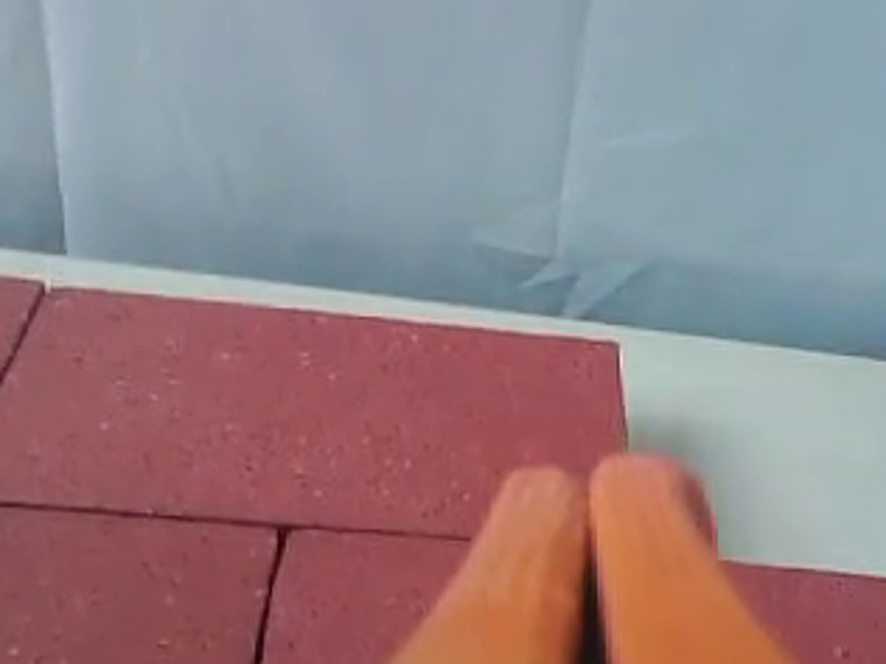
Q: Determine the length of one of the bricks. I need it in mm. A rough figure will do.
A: Approx. 235 mm
